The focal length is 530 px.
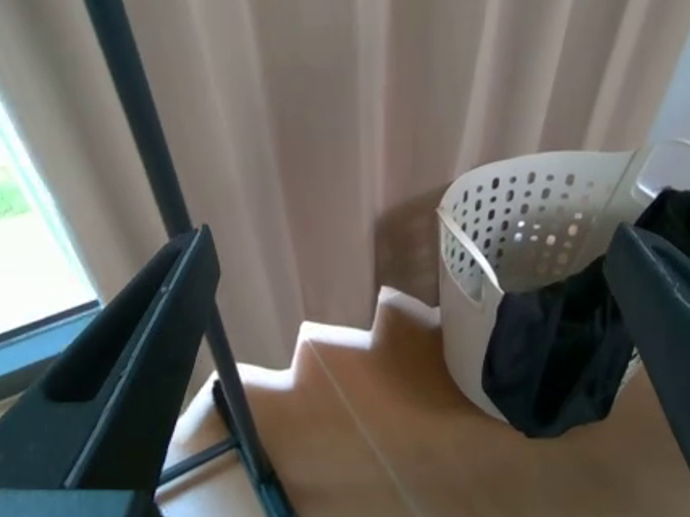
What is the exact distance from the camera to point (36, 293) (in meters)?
0.996

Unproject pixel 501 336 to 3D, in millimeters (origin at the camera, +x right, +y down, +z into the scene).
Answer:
(193, 96, 636)

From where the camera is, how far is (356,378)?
0.977 meters

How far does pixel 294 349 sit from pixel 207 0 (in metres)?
0.619

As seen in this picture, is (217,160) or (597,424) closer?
(217,160)

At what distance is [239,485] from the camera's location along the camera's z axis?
2.727 ft

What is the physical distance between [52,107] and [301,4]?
29.1 centimetres

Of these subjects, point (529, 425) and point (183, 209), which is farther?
point (529, 425)

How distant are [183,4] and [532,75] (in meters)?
0.530

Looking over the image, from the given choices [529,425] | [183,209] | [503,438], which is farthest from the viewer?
[503,438]

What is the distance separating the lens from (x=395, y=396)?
0.943 meters

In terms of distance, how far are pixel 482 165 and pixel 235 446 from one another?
2.075 ft

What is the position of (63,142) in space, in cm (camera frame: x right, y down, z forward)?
(-29.2, -12.1, 56.8)

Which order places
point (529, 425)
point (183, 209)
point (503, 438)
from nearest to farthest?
point (183, 209), point (529, 425), point (503, 438)

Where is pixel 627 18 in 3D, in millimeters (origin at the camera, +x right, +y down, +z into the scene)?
(465, -395, 837)

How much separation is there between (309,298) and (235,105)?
1.441 ft

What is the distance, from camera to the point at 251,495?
81.8 cm

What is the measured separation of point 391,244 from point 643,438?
0.552 meters

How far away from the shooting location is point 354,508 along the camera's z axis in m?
0.802

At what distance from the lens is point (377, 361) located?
3.299 feet

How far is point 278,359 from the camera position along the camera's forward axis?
0.942 meters

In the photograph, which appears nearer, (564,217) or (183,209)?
(183,209)

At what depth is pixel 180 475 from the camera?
849 millimetres
